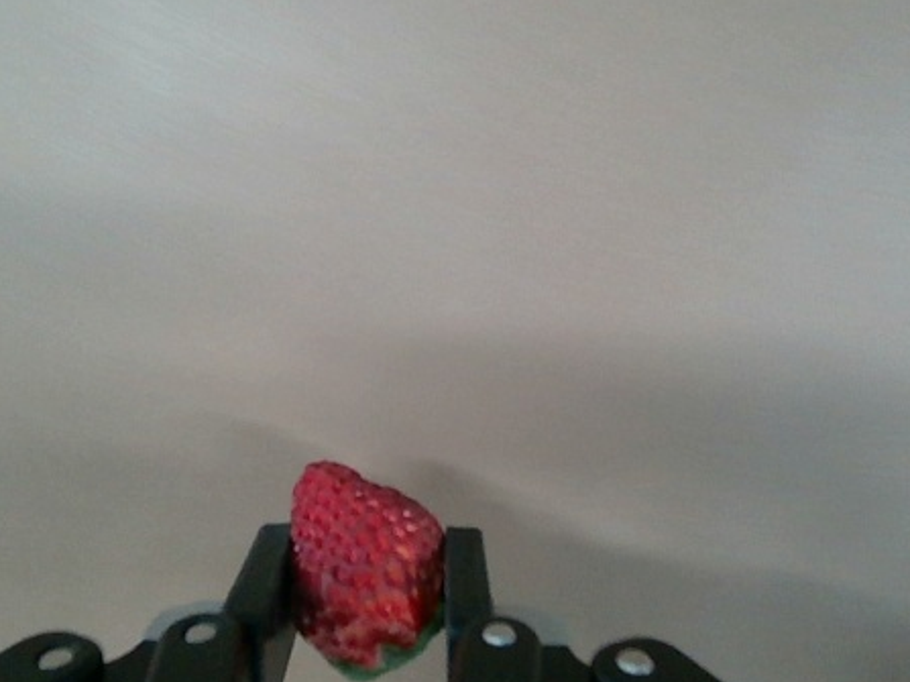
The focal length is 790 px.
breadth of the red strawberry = 2.7 cm
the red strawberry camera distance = 14.2 cm
